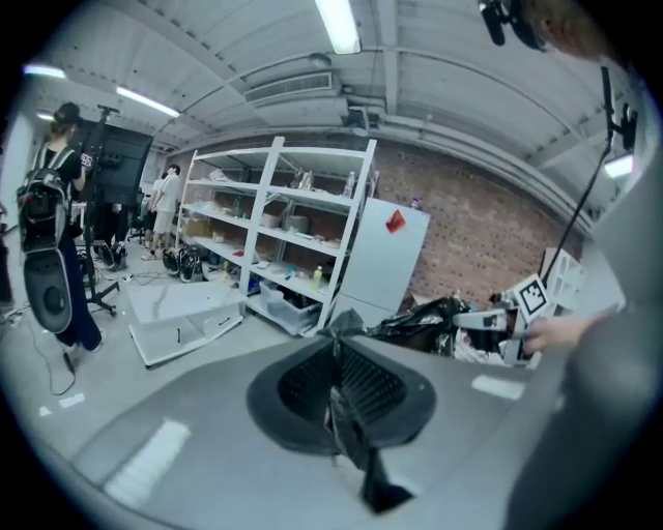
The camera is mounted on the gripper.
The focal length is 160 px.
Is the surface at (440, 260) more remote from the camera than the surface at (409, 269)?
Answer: yes
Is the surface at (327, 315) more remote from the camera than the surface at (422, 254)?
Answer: no
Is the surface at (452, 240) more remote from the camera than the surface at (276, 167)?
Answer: no
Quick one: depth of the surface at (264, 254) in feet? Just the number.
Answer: 7.4
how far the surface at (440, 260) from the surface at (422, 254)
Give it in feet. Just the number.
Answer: 0.8
